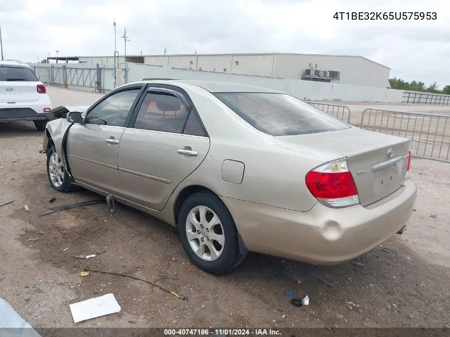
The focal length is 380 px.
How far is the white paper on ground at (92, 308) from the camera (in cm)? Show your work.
Endpoints: (71, 314), (117, 302)
Actual size ≈ 34.8 cm
Size in pixels = √((117 − 71)² + (314 − 302)²) = 48 px
Distance from the camera = focal length × actual size ÷ size in pixels = 380 × 34.8 ÷ 48 = 275.5 cm
